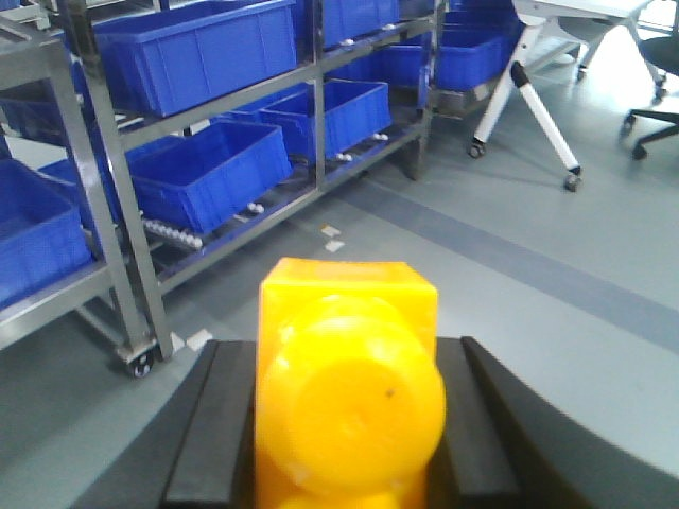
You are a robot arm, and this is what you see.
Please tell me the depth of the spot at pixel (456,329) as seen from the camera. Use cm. Close to 156.4 cm.
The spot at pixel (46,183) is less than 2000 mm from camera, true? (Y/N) Y
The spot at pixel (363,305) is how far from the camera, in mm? The camera is 91 mm from the spot at pixel (363,305).
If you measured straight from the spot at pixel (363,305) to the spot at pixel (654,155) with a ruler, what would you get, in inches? Roughly 113.1 in in a straight line.
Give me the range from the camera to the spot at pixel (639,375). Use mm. Looks like 1446 mm.
